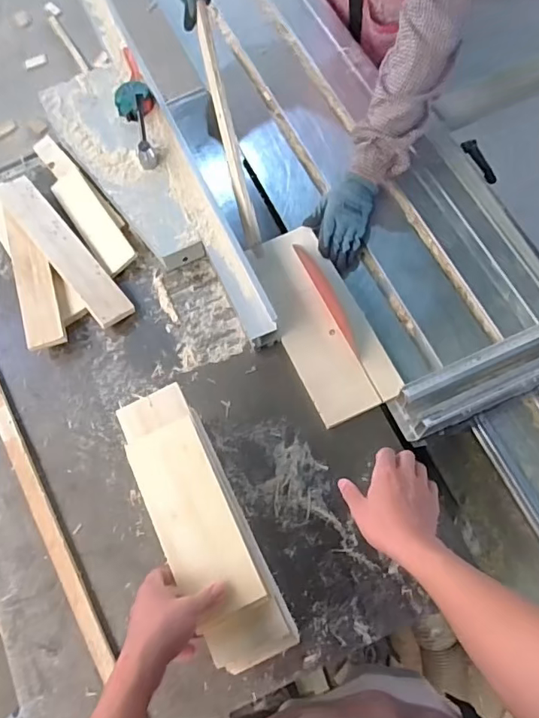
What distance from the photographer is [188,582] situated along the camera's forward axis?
1.786ft

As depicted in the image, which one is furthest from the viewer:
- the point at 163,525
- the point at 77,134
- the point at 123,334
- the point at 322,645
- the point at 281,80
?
the point at 281,80

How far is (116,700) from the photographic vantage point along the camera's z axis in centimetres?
38.4

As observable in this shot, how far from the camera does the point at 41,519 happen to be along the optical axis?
0.685m

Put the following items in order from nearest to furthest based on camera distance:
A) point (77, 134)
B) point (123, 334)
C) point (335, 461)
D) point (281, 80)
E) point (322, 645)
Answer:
1. point (322, 645)
2. point (335, 461)
3. point (123, 334)
4. point (77, 134)
5. point (281, 80)

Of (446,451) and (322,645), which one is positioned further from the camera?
(446,451)

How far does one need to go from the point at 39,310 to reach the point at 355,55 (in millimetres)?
767

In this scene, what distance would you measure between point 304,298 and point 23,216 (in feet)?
1.595

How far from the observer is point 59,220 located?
868 mm

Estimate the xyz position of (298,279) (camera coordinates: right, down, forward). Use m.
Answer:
(0.046, -0.126, 0.839)

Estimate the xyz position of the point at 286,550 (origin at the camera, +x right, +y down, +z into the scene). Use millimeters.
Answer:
(24, 269, 684)

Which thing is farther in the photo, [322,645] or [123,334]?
[123,334]

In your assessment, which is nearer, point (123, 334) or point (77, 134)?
point (123, 334)

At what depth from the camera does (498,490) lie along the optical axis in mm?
857

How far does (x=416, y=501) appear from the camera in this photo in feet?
1.907

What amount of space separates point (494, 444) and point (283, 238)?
487 millimetres

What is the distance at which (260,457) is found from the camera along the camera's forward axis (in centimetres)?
74.4

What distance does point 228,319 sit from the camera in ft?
2.759

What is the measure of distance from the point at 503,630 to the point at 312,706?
21.6cm

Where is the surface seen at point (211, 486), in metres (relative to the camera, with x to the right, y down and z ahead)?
(-0.067, 0.150, 0.575)

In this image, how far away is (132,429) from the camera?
641 mm

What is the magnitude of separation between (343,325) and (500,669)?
512mm

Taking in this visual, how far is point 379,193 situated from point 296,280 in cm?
22.8
